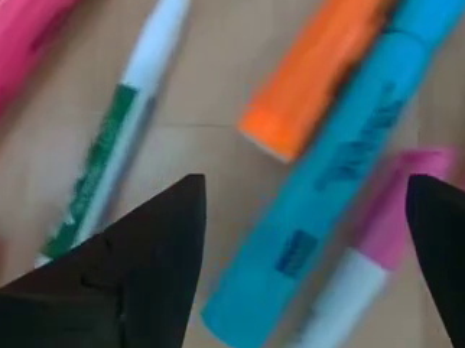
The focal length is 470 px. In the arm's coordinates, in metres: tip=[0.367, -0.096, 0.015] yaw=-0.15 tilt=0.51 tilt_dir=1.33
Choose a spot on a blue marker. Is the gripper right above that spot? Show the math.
Blue marker: pixel (267, 272)
Spot straight below the gripper: (306, 198)
Error right in the picture ≈ -0.009 m
Error up in the picture ≈ -0.019 m
Picture right, in the arm's axes = (cos(yaw), sin(yaw)) = (cos(-0.15), sin(-0.15)) = (0.989, -0.149)
Picture up, in the arm's axes = (-sin(yaw), cos(yaw)) = (0.149, 0.989)
Move = error right × picture right + error up × picture up = -0.009 × (0.989, -0.149) + (-0.019) × (0.149, 0.989) = (-0.012, -0.017) m
New position = tip + move = (0.367, -0.096) + (-0.012, -0.017) = (0.355, -0.113) m
Length of the move = √((-0.012)² + (-0.017)²) = 0.021 m
Lined up (within 0.02 m)? 0.021 ≥ 0.02, so no
